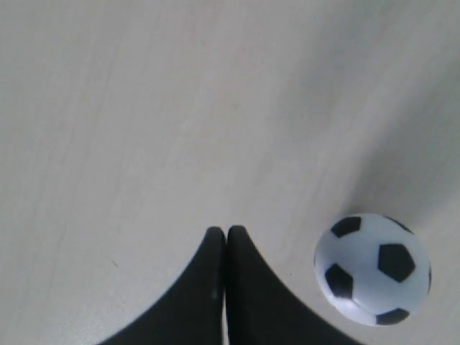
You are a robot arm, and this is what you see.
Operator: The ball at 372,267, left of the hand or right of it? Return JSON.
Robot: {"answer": "right"}
